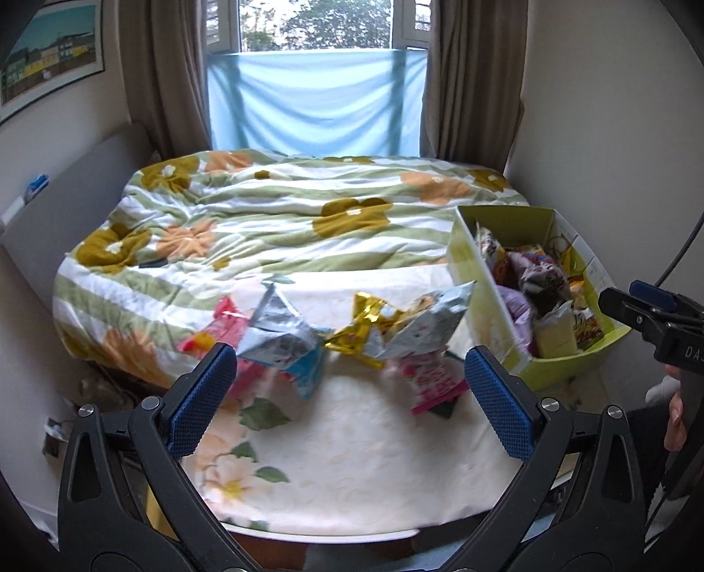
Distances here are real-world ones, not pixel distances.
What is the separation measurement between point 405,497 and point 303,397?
18.6 cm

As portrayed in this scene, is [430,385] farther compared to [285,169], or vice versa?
[285,169]

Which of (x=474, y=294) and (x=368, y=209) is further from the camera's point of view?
(x=368, y=209)

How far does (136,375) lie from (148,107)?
53.88 inches

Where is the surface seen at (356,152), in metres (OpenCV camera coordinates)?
(0.027, -0.708, 1.539)

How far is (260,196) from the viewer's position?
0.989 meters

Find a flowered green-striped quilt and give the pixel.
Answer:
(273, 220)

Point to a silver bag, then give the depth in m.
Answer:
(423,326), 0.284 m

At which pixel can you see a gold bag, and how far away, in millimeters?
(361,335), 357 millimeters

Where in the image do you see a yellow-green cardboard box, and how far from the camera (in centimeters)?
(473, 260), 37.3 centimeters

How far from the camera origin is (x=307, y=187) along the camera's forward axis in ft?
3.403

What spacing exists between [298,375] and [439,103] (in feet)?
4.609

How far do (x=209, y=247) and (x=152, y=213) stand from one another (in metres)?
0.334

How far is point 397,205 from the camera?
3.190 feet

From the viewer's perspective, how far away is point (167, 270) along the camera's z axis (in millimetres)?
745

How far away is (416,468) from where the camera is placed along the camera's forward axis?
26.2 cm

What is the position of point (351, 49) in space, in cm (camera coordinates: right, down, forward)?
(-0.2, -119.4, 111.7)

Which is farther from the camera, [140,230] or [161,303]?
[140,230]

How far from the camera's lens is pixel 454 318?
305mm

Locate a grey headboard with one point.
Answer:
[57, 211]

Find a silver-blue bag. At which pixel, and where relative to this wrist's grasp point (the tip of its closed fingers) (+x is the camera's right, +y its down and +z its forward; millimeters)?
(282, 339), offset (-83, 49, 180)

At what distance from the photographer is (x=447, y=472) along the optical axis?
0.253 m

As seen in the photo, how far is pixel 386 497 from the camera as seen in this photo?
0.235 meters
